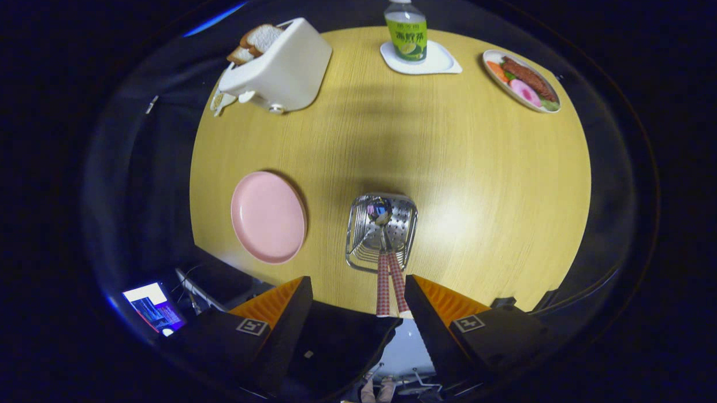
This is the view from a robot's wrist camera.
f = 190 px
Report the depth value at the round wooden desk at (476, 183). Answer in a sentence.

The estimated depth of the round wooden desk at (476, 183) from the camera is 0.256 meters.

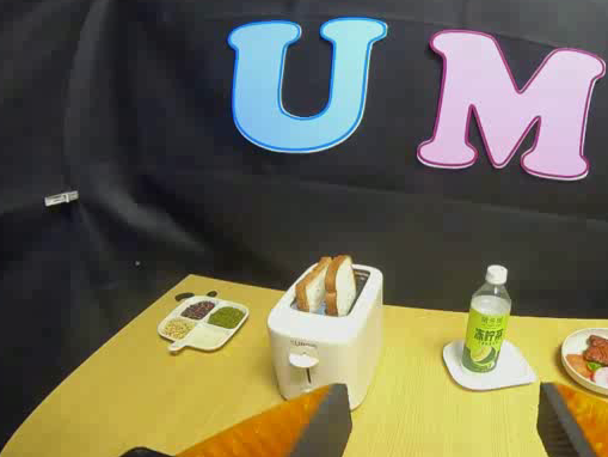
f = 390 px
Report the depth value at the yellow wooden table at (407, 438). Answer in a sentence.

The estimated depth of the yellow wooden table at (407, 438) from the camera is 0.448 meters.

